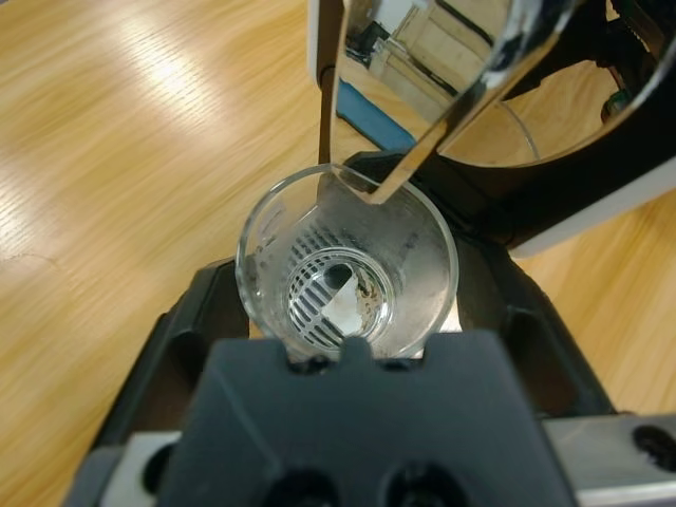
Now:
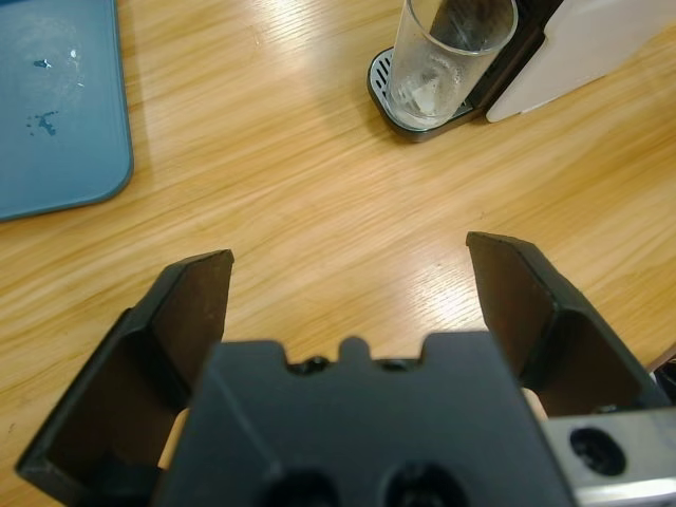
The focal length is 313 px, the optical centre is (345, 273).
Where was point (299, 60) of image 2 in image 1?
[140, 288]
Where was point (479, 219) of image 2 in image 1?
hidden
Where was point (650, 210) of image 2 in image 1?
[663, 324]
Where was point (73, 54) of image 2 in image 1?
out of view
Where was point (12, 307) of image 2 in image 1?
out of view
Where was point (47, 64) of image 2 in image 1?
out of view
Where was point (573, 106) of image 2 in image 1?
hidden
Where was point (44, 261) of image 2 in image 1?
out of view
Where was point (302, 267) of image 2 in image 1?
out of view
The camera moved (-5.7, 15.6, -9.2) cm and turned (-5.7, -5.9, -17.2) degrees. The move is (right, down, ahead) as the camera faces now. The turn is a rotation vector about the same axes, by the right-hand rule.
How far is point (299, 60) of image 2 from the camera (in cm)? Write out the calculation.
In image 1: (140, 288)
Lens distortion: small
Corrected for the turn = (140, 288) rotated by (5.7, 5.9, 17.2) degrees = (190, 204)
Parallax in y = 204 - 60 = 144 px
Pixels from centre = 204 - 273 = -69 px
Depth = (focal length * move down - pixels from centre * move ahead) / parallax = (313 * 15.6 - (-69) * (-9.2)) / 144 = (4882.8 - 634.8) / 144 = 4248 / 144 = 29.5 cm
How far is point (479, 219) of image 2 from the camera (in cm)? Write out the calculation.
In image 1: hidden, so can't triangulate
Depth ~ 29.0 cm
